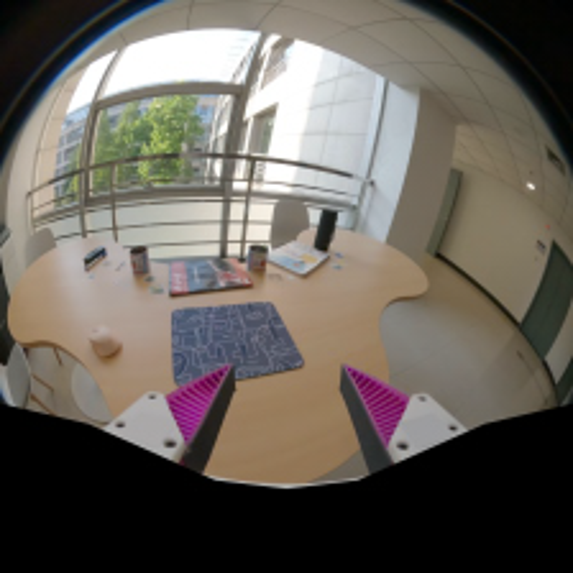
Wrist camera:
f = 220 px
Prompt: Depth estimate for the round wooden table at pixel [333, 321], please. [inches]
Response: About 26.1in

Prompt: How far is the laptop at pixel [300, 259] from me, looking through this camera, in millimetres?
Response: About 956mm

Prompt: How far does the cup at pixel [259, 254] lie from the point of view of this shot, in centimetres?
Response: About 78.9cm

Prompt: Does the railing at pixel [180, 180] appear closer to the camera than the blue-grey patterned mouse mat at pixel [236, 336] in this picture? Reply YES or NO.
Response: NO

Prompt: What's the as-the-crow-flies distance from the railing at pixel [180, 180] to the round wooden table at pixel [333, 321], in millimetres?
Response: About 1834mm

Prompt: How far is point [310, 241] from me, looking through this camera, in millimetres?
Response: About 1197mm

